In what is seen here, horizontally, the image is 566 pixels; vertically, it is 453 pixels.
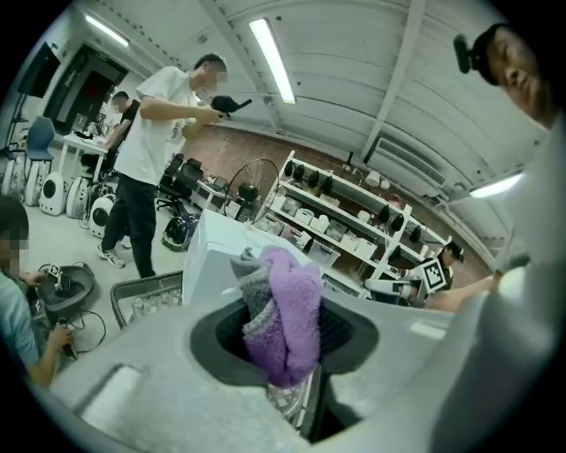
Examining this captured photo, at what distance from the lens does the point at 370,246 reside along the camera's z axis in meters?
1.68

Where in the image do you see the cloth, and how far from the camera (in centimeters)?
(283, 314), 6.9 centimeters

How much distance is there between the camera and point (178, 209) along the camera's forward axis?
6.778 ft

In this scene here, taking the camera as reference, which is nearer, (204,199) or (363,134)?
(363,134)

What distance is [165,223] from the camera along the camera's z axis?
1726 mm

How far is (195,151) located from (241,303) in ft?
16.45

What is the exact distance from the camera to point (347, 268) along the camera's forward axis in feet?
7.23

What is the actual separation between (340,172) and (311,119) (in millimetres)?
1179

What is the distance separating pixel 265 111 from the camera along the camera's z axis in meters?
2.26

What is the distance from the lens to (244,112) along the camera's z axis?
2807mm

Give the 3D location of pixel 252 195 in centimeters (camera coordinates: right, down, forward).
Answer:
(-31.9, -30.3, 138.0)

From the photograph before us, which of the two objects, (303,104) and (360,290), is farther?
(303,104)

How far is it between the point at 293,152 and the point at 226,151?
2.19 m

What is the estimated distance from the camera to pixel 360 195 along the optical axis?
6.111 feet

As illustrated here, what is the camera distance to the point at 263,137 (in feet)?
9.78

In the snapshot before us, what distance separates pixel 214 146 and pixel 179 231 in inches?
125.36

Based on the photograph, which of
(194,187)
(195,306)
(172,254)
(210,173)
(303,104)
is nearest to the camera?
(195,306)

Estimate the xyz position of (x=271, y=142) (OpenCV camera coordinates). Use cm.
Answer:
(-27.6, -196.5, 291.1)
